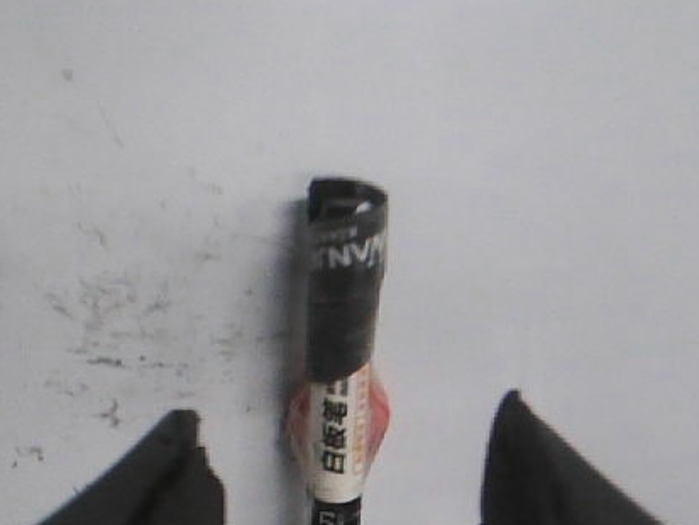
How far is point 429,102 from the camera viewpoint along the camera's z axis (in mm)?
223

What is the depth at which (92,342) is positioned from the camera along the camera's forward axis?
0.227 m

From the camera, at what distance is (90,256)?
0.719 feet

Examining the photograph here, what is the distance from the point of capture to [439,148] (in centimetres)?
22.8

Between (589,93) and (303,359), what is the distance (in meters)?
0.109

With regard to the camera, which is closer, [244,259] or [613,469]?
[244,259]

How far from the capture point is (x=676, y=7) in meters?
0.225

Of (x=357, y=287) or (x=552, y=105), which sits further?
(x=552, y=105)

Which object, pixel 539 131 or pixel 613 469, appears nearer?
pixel 539 131

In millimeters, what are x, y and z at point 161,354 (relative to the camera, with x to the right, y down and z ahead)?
(-52, 26, 231)

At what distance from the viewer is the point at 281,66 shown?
0.212 metres

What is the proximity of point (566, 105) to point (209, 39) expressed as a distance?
3.85 inches

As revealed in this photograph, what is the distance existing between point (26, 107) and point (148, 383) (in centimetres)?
8.0

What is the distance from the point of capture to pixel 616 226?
244mm

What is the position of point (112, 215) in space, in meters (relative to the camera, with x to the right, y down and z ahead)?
(-0.061, -0.012, 0.217)

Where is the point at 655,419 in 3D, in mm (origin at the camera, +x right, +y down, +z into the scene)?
(100, 51, 269)

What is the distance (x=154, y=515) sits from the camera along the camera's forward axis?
9.2cm

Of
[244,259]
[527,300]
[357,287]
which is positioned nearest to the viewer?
[357,287]

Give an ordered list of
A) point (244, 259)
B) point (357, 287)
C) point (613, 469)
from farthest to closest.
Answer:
point (613, 469), point (244, 259), point (357, 287)

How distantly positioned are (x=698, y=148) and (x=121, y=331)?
17.1 cm

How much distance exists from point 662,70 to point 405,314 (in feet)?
0.323

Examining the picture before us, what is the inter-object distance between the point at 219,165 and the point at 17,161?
4.9 centimetres

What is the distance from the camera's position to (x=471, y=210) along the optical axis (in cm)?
23.6
